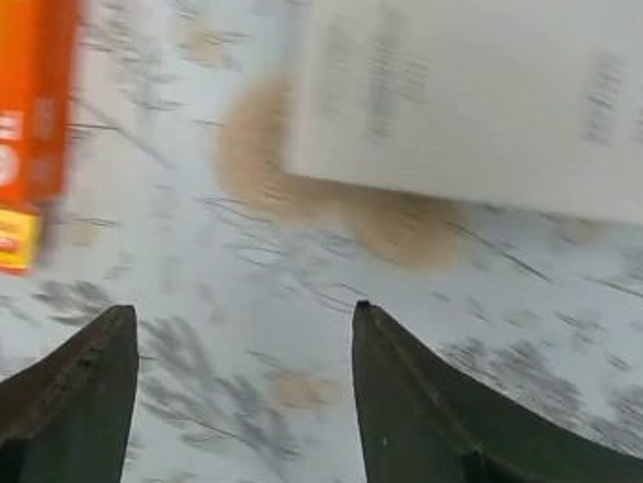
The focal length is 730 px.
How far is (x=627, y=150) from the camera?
17.1 cm

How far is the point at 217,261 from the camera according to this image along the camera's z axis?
0.771 feet

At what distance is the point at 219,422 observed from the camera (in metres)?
0.247

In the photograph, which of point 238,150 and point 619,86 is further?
point 238,150

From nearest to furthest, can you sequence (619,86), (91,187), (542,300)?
(619,86) < (542,300) < (91,187)

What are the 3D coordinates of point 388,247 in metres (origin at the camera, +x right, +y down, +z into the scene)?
(0.020, 0.002, 0.223)

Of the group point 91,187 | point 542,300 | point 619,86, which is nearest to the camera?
point 619,86

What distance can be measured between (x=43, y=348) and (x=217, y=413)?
69 millimetres

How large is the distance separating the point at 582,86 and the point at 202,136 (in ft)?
0.368

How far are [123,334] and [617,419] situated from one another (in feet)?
0.509

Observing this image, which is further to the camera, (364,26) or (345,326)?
(345,326)

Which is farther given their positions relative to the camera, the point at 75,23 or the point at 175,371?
the point at 175,371

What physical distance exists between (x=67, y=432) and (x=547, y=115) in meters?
0.129

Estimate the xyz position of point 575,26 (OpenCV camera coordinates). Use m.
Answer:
(0.057, -0.048, 0.168)

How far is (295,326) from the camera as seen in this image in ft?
0.767

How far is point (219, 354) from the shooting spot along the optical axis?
0.241 m

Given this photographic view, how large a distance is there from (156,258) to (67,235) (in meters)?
0.034

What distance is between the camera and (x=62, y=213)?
0.243 meters

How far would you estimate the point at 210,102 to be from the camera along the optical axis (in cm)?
22.5

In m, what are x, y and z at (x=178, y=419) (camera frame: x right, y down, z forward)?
(-0.050, 0.062, 0.250)

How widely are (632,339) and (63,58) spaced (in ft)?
0.620

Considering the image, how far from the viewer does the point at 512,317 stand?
0.719 ft

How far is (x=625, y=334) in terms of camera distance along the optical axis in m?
0.214
